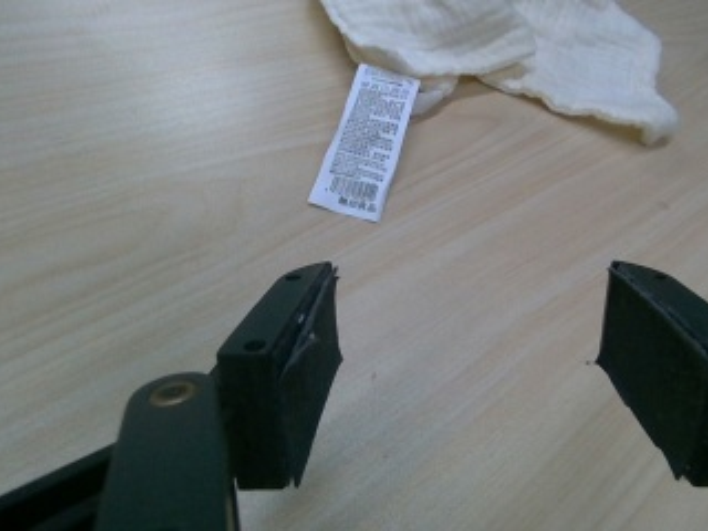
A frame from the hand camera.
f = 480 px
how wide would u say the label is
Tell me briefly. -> The label: about 2.9 cm.
